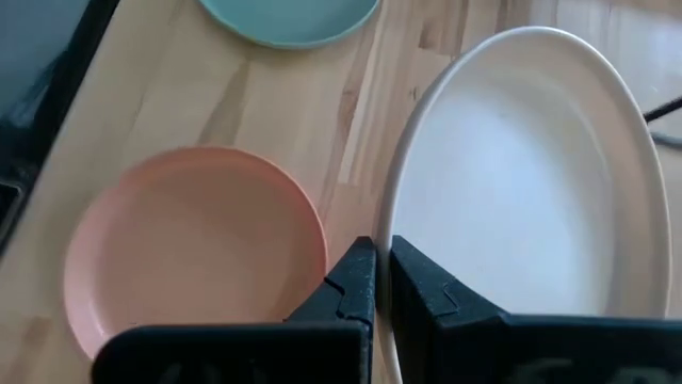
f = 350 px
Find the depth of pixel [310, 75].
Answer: I'd say 0.318 meters.
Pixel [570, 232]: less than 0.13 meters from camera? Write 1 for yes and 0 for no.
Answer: 0
